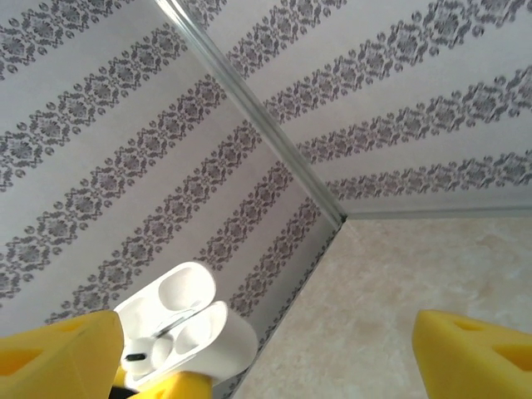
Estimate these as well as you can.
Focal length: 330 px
**Question:** What tool-frame translation puts the tip on the white charging case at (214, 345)? No need to be exact.
**Answer:** Left 21 millimetres; down 34 millimetres; forward 23 millimetres.

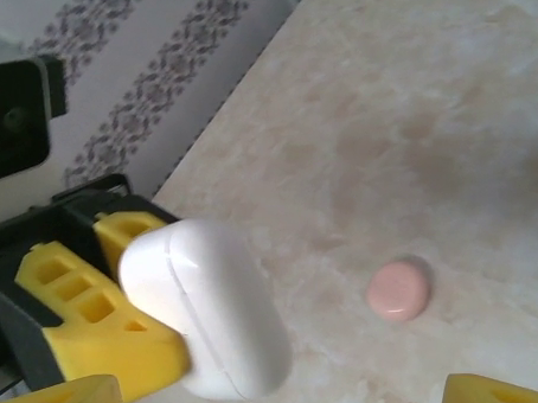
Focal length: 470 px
**Question:** What tool-frame translation puts the tip on the white charging case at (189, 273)? No need to be exact.
**Answer:** Left 25 millimetres; up 6 millimetres; forward 38 millimetres.

